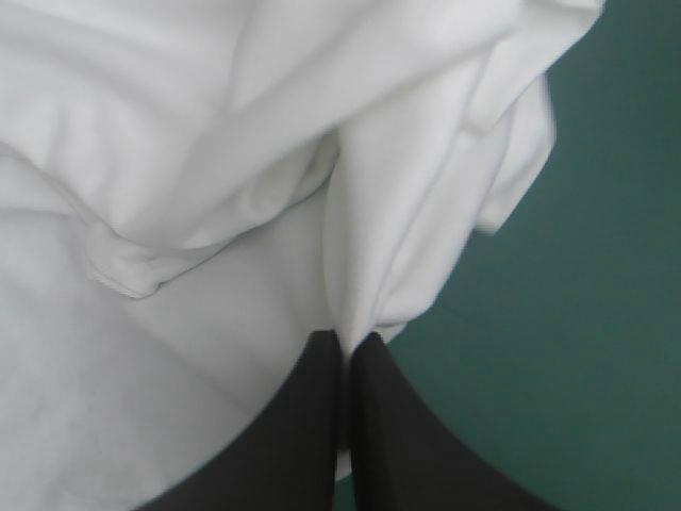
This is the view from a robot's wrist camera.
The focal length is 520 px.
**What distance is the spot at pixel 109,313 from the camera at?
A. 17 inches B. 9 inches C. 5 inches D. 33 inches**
B

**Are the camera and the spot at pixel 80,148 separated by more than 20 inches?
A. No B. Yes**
A

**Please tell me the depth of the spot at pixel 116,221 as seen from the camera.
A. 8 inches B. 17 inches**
A

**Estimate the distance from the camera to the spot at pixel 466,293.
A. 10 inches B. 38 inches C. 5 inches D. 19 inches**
A

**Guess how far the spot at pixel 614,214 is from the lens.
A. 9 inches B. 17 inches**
A

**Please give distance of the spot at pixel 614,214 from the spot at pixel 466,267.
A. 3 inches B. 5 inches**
A

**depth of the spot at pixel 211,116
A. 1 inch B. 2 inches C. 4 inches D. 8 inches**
D

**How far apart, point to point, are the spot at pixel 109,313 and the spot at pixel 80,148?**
3 inches

